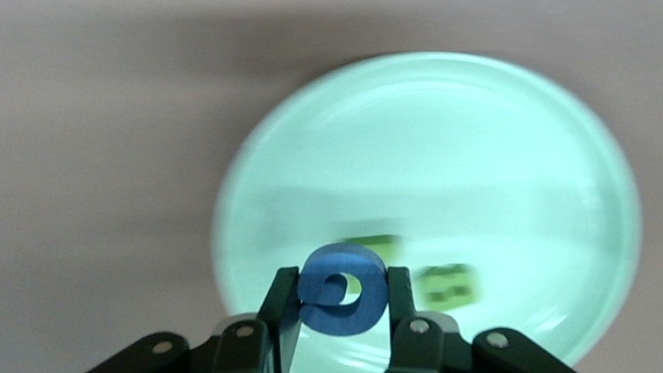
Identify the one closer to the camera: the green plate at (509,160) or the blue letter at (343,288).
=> Pretty sure it's the blue letter.
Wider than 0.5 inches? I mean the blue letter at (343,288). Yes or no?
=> yes
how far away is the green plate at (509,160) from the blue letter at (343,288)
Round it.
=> I get 5 inches.
